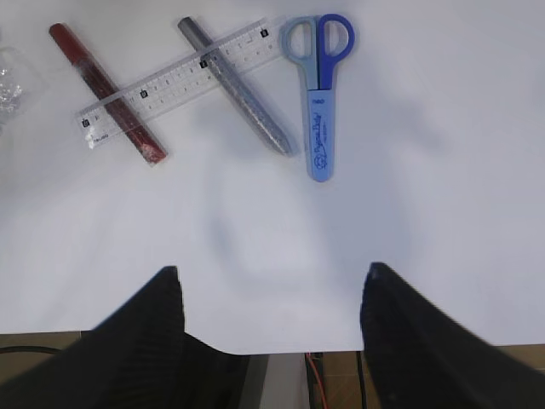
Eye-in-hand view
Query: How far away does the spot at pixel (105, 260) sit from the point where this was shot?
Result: 33.8 centimetres
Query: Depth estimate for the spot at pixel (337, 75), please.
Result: 31.8 centimetres
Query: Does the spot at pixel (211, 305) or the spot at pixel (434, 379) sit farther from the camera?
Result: the spot at pixel (211, 305)
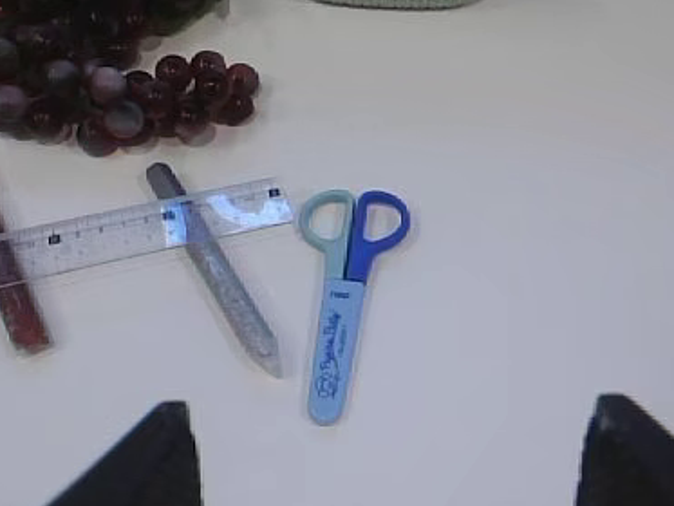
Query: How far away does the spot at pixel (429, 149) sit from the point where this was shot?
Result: 45.9 centimetres
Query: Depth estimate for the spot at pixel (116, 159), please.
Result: 45.8 centimetres
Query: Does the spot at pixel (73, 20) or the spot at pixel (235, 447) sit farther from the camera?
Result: the spot at pixel (73, 20)
